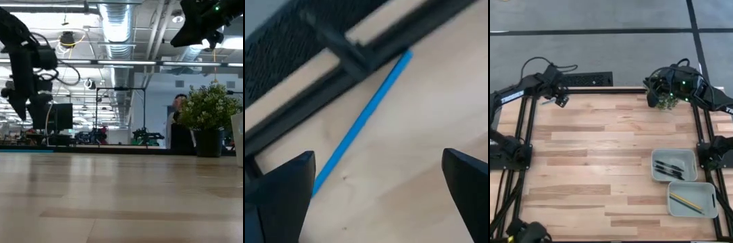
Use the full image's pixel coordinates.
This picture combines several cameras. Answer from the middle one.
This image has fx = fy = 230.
Distance between end-effector fingertips and the blue pencil at pixel (362,118)? Answer in centimeters. Round it. Answer in a sentence. That's about 9 cm.
